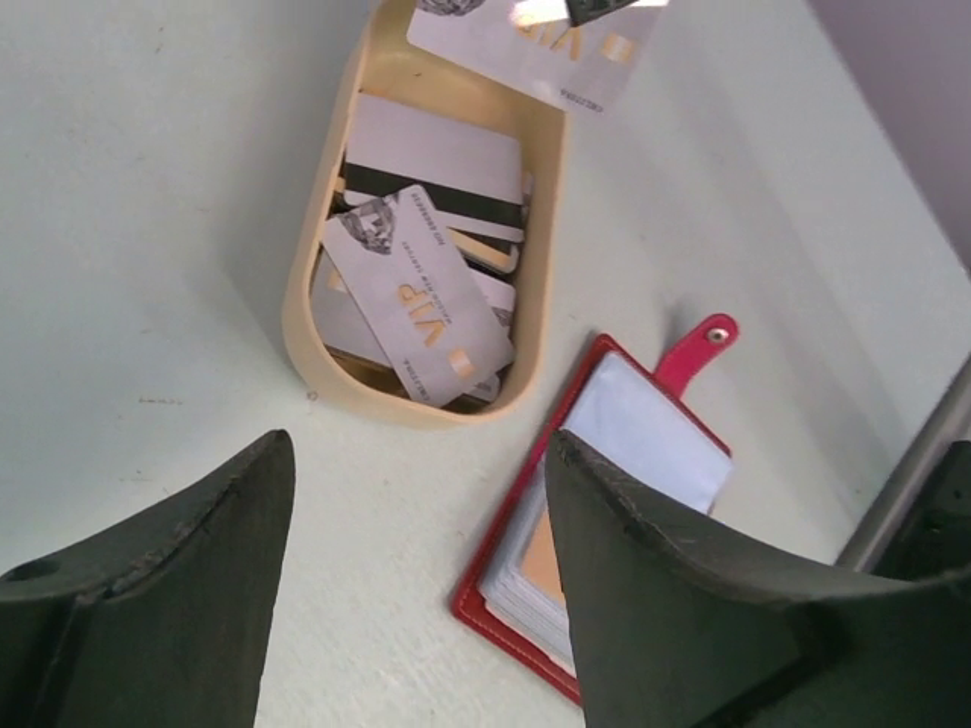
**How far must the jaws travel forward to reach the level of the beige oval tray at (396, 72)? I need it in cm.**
22.7 cm

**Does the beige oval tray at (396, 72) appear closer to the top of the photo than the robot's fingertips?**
yes

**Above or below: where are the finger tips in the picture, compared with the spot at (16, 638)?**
above

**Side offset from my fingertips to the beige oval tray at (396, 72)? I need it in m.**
0.011 m left

